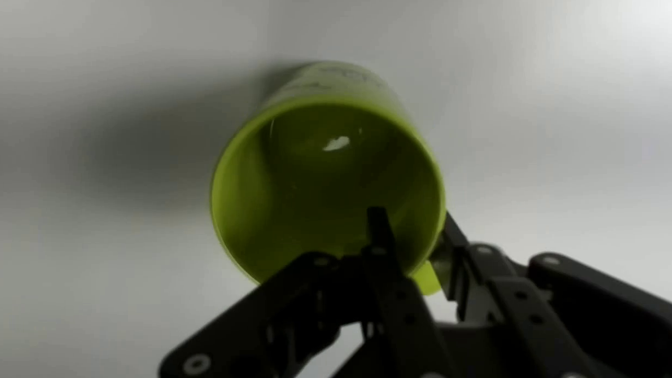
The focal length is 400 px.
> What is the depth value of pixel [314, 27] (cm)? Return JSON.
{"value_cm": 20.7}
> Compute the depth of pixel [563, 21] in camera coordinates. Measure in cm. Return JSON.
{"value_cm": 20.2}
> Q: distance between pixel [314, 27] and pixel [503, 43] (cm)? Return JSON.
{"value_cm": 9.9}
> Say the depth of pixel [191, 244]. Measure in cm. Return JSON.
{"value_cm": 26.8}
